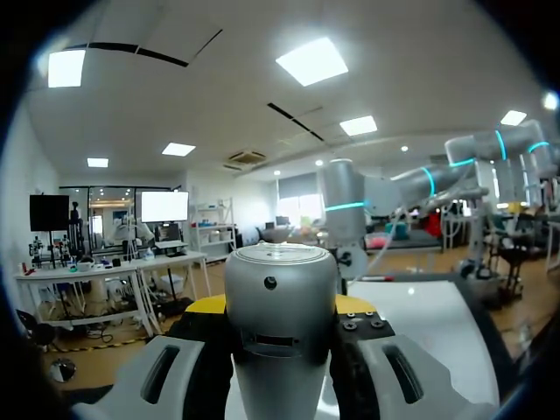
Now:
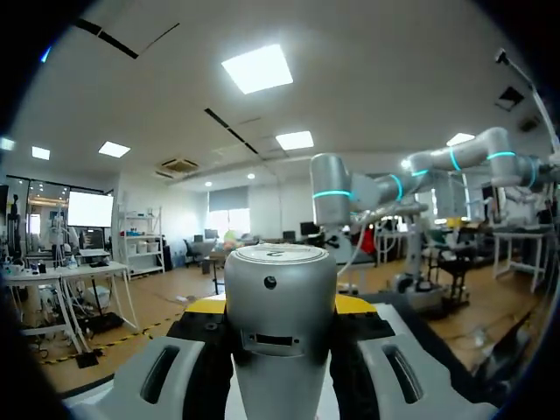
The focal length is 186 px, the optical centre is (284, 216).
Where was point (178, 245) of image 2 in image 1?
[250, 233]
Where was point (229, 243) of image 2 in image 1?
[305, 228]
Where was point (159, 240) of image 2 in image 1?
[231, 229]
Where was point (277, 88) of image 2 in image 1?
[334, 78]
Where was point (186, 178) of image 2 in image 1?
[255, 169]
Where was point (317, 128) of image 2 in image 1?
[378, 112]
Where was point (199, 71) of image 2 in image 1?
[255, 70]
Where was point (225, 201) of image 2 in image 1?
[295, 188]
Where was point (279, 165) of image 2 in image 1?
[345, 151]
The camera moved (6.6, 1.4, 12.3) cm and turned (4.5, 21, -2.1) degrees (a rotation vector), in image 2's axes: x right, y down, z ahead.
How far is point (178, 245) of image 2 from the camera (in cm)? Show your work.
In image 1: (250, 233)
Lens distortion: too large to triangulate
Depth by eye ~ 497.8 cm
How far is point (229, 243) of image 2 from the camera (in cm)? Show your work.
In image 1: (305, 228)
Lens distortion: small
Without the rotation = (305, 228) rotated by (-4.5, -21, 2.1) degrees = (235, 243)
Shift in x = 235 - 229 = 6 px, too small to triangulate
Depth by eye ~ 222.0 cm
